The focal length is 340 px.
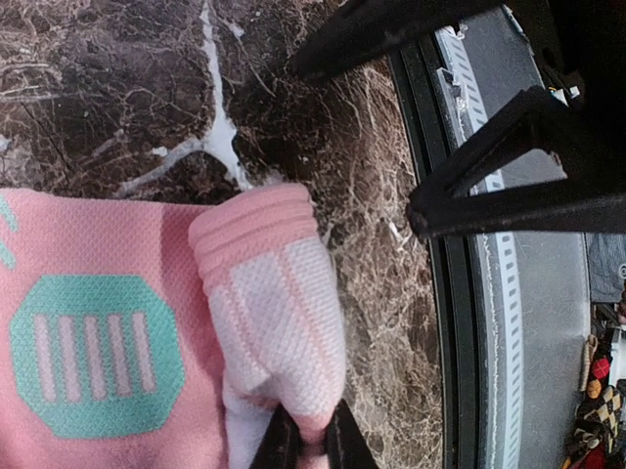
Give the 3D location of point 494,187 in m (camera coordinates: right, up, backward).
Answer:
(0.151, 0.039, -0.237)

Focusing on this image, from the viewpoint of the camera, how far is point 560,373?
31.4 centimetres

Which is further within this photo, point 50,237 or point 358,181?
point 358,181

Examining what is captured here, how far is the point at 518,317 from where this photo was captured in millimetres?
236

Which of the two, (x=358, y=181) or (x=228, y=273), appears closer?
(x=228, y=273)

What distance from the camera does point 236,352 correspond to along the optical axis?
7.6 cm

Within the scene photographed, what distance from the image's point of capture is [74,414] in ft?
0.208

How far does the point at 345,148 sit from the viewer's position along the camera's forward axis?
6.06 inches

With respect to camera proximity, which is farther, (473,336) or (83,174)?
(473,336)

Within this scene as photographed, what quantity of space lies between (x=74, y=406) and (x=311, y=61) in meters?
0.101

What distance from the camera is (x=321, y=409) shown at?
2.91 inches

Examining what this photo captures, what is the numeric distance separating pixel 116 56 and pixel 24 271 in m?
0.083

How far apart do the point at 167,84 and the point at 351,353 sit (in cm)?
13.2

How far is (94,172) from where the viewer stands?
9.2 centimetres

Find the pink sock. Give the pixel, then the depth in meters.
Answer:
(98, 293), 0.075 meters

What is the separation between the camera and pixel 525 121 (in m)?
0.099

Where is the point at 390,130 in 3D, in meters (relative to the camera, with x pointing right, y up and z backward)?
(0.048, 0.058, -0.176)

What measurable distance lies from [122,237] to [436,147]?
0.189m
